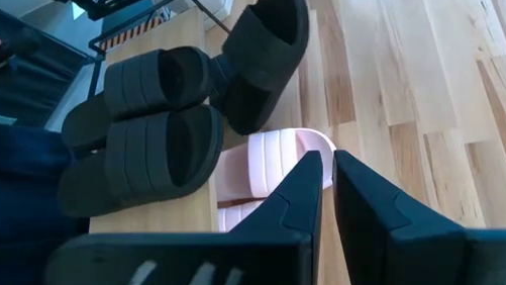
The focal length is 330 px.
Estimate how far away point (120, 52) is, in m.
0.546
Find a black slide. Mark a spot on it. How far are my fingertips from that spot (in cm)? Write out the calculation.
Where the fingertips would meet: pixel (330, 163), depth ≈ 10.9 cm
Black slide: pixel (154, 166), depth ≈ 34.9 cm
Forward = object depth - fingertip depth = 34.9 - 10.9 = 24.0 cm
Right of the fingertips ≈ -16.6 cm
Down from the fingertips ≈ 4.4 cm
Straight-line distance = √(forward² + right² + down²) = √(24.0² + (-16.6)² + 4.4²) = 29.5 cm
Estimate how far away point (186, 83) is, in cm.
41.8
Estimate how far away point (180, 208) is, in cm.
39.0
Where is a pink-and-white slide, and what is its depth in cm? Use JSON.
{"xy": [255, 166], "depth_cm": 46.3}
